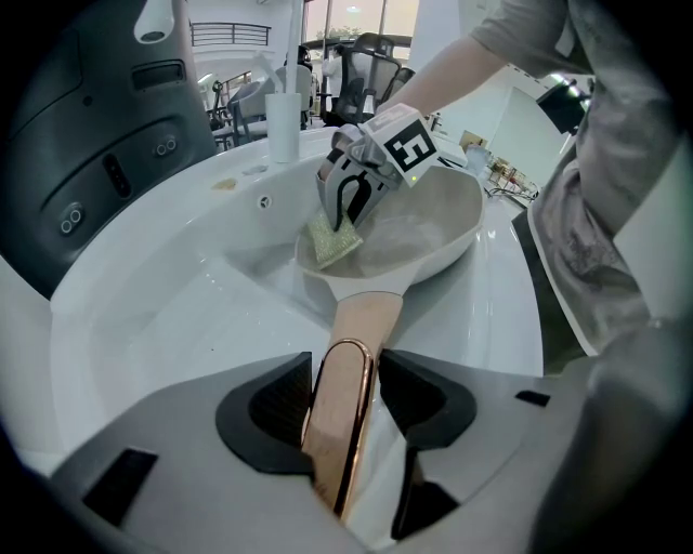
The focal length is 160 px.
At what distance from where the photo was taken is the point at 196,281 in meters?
0.153

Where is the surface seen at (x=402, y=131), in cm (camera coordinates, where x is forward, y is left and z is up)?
(14.4, -6.2, 16.1)

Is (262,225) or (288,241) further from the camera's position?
(288,241)

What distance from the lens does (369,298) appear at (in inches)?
4.77

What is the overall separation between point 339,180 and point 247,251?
6.81 inches

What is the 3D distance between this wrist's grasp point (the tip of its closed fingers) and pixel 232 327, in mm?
119

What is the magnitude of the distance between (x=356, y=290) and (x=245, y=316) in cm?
11.0

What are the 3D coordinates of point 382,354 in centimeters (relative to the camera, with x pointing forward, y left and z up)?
(9.1, -2.1, -4.8)

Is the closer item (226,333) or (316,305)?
(226,333)

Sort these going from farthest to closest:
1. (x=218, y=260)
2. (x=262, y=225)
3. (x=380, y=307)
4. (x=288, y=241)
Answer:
1. (x=288, y=241)
2. (x=262, y=225)
3. (x=218, y=260)
4. (x=380, y=307)

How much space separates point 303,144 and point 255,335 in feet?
1.261

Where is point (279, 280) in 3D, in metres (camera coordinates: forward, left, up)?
(0.258, 0.110, -0.010)

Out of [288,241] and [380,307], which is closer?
[380,307]

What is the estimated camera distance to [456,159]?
52.5cm

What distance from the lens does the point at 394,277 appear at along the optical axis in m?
0.128

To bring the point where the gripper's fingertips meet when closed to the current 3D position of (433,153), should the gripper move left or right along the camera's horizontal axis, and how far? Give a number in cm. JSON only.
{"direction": "right", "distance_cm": 10.0}

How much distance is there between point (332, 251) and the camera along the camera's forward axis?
10.18 inches

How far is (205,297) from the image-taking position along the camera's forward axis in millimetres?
145

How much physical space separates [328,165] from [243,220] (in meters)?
0.143

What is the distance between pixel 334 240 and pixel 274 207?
11.1 centimetres

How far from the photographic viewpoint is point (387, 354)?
0.288 ft

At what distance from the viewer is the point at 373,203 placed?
249 mm

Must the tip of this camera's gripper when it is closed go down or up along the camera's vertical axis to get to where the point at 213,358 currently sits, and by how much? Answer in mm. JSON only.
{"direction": "down", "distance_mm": 22}

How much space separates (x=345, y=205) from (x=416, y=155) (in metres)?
0.137

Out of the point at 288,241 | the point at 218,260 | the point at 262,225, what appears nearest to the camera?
the point at 218,260

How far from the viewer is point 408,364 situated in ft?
0.236

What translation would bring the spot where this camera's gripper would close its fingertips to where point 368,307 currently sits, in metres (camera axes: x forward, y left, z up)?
(0.002, -0.007, 0.030)
